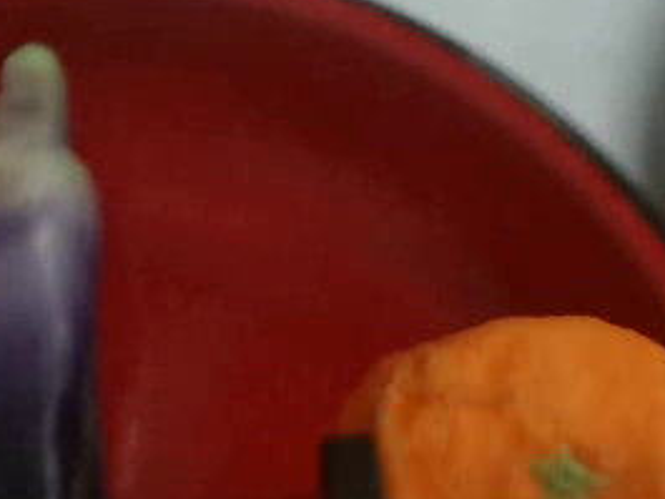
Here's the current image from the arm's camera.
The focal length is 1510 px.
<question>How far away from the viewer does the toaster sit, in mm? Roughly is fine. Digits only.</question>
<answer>toaster not found</answer>
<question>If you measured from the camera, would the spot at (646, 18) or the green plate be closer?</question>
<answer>no green plate in view</answer>
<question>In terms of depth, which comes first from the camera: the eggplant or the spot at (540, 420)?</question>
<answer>spot at (540, 420)</answer>
